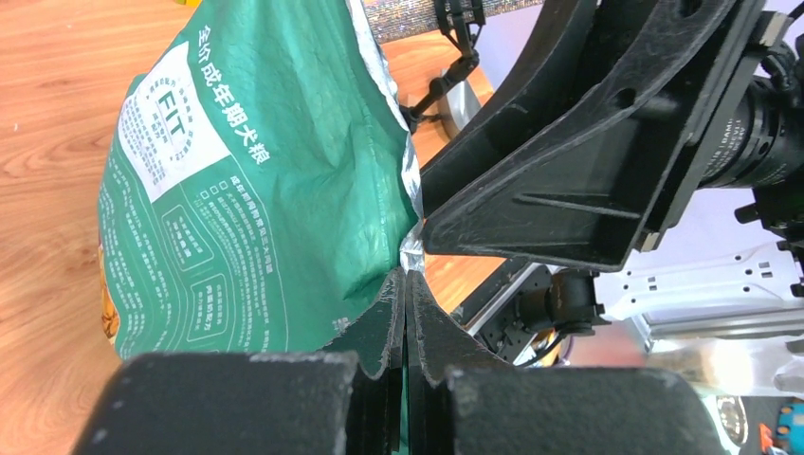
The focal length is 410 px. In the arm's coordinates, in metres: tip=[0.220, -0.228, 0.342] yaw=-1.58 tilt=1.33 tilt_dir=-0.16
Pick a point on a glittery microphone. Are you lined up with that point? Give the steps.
Glittery microphone: at (397, 21)
Spot straight below the gripper: (235, 356)
Offset right in the image ~ 0.060 m
Offset up in the image ~ 0.291 m
Image right, in the arm's axes = (cos(yaw), sin(yaw)) = (cos(-1.58), sin(-1.58)) = (-0.009, -1.000)
Image up, in the arm's axes = (-sin(yaw), cos(yaw)) = (1.000, -0.009)
Move = offset right * image right + offset up * image up = 0.060 * (-0.009, -1.000) + 0.291 * (1.000, -0.009) = (0.290, -0.063) m
Target = tip + move = (0.220, -0.228) + (0.290, -0.063) = (0.510, -0.291) m
Distance to move = sqrt(0.290**2 + (-0.063)**2) = 0.297 m
Lined up (within 0.02 m)? 0.297 >= 0.02, so no
